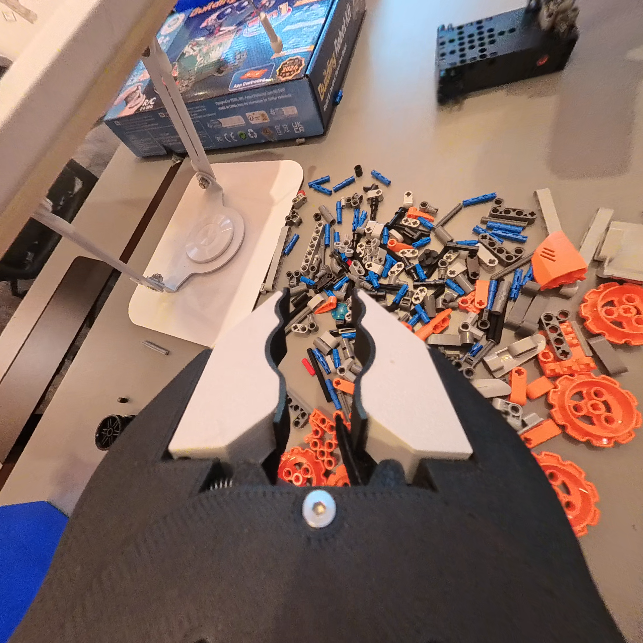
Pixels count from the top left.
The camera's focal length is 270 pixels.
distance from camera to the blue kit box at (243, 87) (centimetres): 29
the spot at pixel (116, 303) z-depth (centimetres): 33
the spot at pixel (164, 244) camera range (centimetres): 33
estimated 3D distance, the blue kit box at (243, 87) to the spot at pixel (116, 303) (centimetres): 28
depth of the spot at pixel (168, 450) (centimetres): 6
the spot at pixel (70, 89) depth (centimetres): 14
